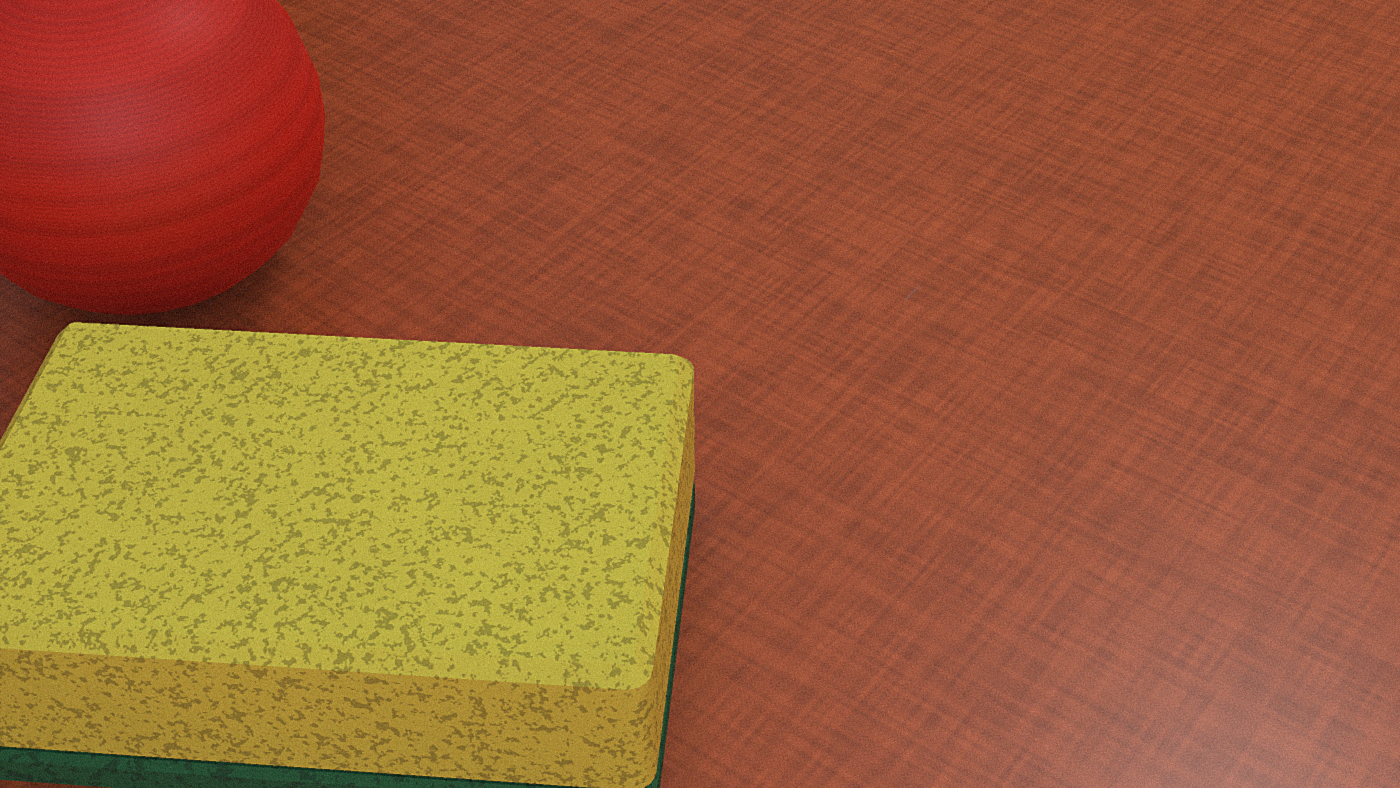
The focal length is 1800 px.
What distance is the spot at column 856, row 478 from the camera at? Roughly is fine.
=> roughly 26 centimeters
Camera distance of the spot at column 106, row 554? Roughly is fine.
=> roughly 21 centimeters
Work out how far the spot at column 460, row 715 is from the camera's viewpoint. Roughly is fine.
=> roughly 20 centimeters
What is the depth value of the spot at column 902, row 380? Roughly is fine.
=> roughly 28 centimeters
How far from the spot at column 815, row 587 is the spot at column 475, row 520? Roughly is fine.
=> roughly 5 centimeters
dist the spot at column 856, row 478 to the spot at column 307, row 510? Roughly is fine.
=> roughly 8 centimeters
